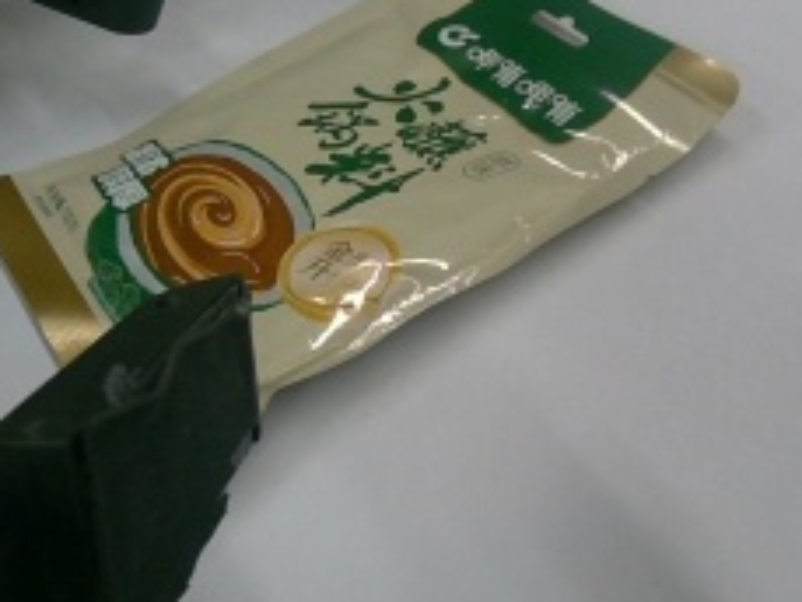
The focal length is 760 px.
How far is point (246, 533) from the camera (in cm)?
16.3
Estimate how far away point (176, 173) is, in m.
0.209
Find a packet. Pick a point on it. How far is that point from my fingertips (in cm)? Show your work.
Where the fingertips would meet: pixel (567, 313), depth ~ 11.2 cm
Packet: pixel (390, 155), depth ~ 21.1 cm
Forward = object depth - fingertip depth = 21.1 - 11.2 = 9.9 cm
Right of the fingertips ~ -4.1 cm
Down from the fingertips ~ -3.8 cm
Straight-line distance = sqrt(forward**2 + right**2 + down**2) = sqrt(9.9**2 + (-4.1)**2 + (-3.8)**2) = 11.4 cm
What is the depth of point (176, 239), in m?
0.194
